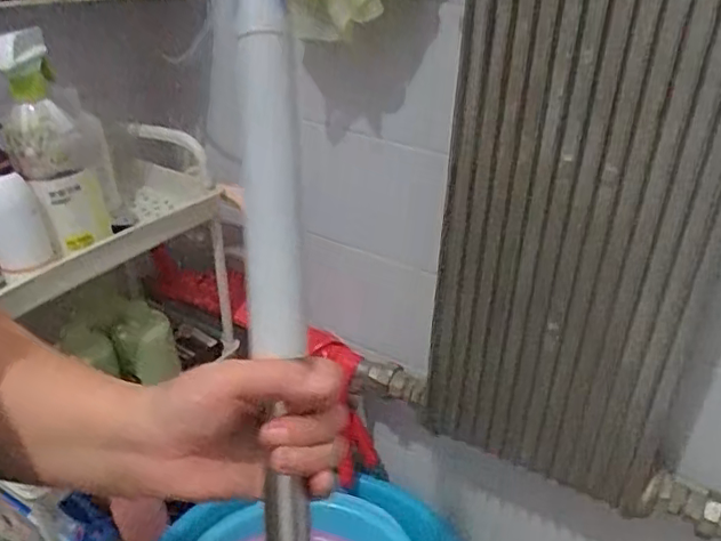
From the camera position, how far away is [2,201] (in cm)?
60.7

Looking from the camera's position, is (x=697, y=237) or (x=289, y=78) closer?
(x=697, y=237)

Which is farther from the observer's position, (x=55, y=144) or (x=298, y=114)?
(x=298, y=114)

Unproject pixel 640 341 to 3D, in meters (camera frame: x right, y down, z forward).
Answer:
(0.260, 0.066, 0.602)

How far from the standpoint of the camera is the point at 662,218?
20.62 inches

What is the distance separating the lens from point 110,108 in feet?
2.605

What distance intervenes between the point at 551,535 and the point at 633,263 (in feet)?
1.473

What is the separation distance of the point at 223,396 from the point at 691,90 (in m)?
0.379

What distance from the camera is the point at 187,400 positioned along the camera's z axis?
32.6 cm

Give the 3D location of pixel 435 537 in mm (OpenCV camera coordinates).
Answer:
(100, 354, 857)

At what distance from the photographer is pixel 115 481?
338 millimetres

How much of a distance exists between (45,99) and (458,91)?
0.389 meters

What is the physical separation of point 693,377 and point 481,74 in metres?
0.334

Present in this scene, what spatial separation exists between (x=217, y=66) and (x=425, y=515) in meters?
0.651

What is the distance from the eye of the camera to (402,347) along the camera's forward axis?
2.836ft

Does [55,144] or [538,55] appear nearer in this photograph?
[538,55]

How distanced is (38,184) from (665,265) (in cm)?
57.6

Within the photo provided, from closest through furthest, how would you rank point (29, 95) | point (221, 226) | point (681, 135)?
point (681, 135) < point (29, 95) < point (221, 226)

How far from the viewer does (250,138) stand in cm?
86.0

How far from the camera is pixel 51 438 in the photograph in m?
0.341

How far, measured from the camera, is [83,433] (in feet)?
1.106

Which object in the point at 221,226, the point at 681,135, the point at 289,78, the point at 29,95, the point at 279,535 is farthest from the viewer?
the point at 221,226

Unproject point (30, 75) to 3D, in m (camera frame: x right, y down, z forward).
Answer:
(-0.305, -0.180, 0.606)
